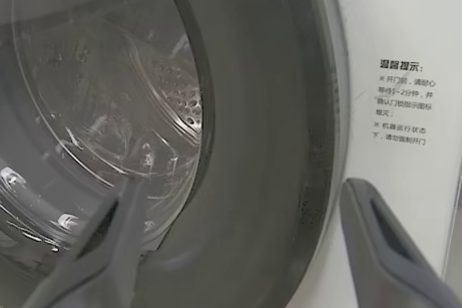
* **breadth of the printed notice at pixel (x=408, y=89) (mm):** 31
* **physical length of the printed notice at pixel (x=408, y=89) (mm):** 46
